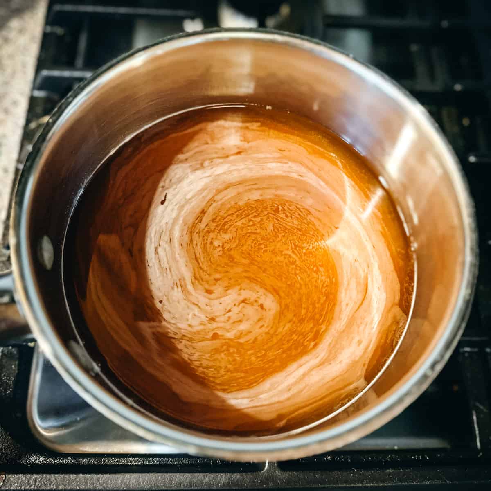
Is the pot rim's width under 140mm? no
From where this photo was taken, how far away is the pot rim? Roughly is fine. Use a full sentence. The depth at the pot rim is 259mm.
